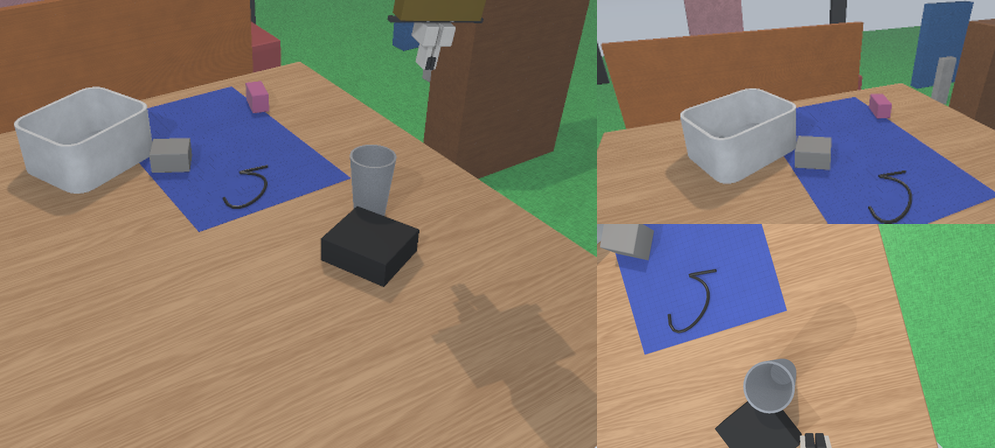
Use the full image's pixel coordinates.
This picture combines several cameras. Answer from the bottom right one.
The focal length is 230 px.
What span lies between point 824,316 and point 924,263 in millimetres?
1031

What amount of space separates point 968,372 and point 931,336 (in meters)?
0.24

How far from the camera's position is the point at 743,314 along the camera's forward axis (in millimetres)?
392

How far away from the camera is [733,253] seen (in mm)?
391

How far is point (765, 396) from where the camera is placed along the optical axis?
32.4 centimetres

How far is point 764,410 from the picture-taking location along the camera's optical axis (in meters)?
0.29

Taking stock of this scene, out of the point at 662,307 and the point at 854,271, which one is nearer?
the point at 854,271

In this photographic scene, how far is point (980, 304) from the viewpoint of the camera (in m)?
1.13

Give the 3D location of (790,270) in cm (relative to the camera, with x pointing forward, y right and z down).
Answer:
(38.1, -0.9, -10.8)

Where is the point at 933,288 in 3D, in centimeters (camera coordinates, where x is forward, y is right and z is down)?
(115.1, 68.3, -23.7)

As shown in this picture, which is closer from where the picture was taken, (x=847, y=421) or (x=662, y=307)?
(x=847, y=421)

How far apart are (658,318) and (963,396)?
135.0cm

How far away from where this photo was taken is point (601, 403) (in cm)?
43.0

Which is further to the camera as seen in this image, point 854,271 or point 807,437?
point 854,271

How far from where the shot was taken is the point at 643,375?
0.42 m

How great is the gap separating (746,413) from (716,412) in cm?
8.0

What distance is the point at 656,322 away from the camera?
1.349 ft
